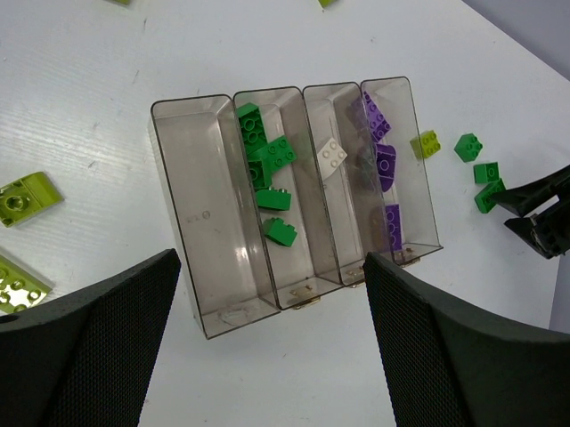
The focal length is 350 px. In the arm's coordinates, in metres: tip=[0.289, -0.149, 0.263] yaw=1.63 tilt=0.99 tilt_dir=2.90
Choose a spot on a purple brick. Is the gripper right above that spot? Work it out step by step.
Purple brick: at (393, 209)
Going straight down, the gripper lands at: (183, 240)
Offset right in the picture ~ 0.277 m
Offset up in the picture ~ 0.045 m
Picture right, in the arm's axes = (cos(yaw), sin(yaw)) = (cos(1.63), sin(1.63)) = (-0.059, 0.998)
Picture up, in the arm's axes = (-sin(yaw), cos(yaw)) = (-0.998, -0.059)
Move = offset right * picture right + offset up * picture up = 0.277 * (-0.059, 0.998) + 0.045 * (-0.998, -0.059) = (-0.061, 0.274) m
Goal = tip + move = (0.289, -0.149) + (-0.061, 0.274) = (0.228, 0.125) m
Distance to move = sqrt((-0.061)**2 + 0.274**2) = 0.281 m
Lined up (within 0.02 m)? 0.281 >= 0.02, so no
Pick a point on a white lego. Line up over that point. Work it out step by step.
White lego: at (331, 156)
Going straight down, the gripper lands at: (183, 240)
Offset right in the picture ~ 0.175 m
Offset up in the picture ~ 0.107 m
Picture right, in the arm's axes = (cos(yaw), sin(yaw)) = (cos(1.63), sin(1.63)) = (-0.059, 0.998)
Picture up, in the arm's axes = (-sin(yaw), cos(yaw)) = (-0.998, -0.059)
Move = offset right * picture right + offset up * picture up = 0.175 * (-0.059, 0.998) + 0.107 * (-0.998, -0.059) = (-0.117, 0.168) m
Goal = tip + move = (0.289, -0.149) + (-0.117, 0.168) = (0.172, 0.019) m
Distance to move = sqrt((-0.117)**2 + 0.168**2) = 0.205 m
Lined up before moving (within 0.02 m)? 0.205 >= 0.02, so no
